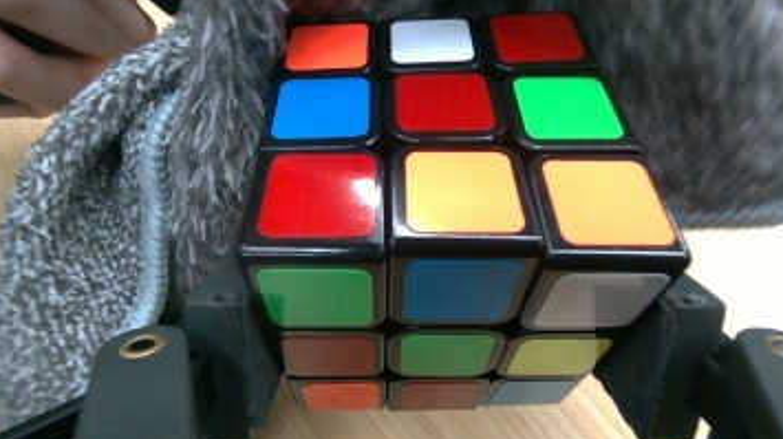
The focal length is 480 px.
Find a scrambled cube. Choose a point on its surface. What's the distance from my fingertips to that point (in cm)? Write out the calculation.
Where the fingertips would meet: pixel (429, 250), depth ≈ 11.2 cm
Scrambled cube: pixel (455, 212), depth ≈ 6.8 cm
Ahead = object depth - fingertip depth = 6.8 - 11.2 = -4.4 cm
Right of the fingertips ≈ 0.0 cm
Down from the fingertips ≈ -0.8 cm
Distance = sqrt(ahead^2 + right^2 + down^2) = sqrt((-4.4)^2 + 0.0^2 + (-0.8)^2) = 4.5 cm
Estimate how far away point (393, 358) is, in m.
0.087
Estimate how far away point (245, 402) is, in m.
0.074
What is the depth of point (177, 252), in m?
0.123
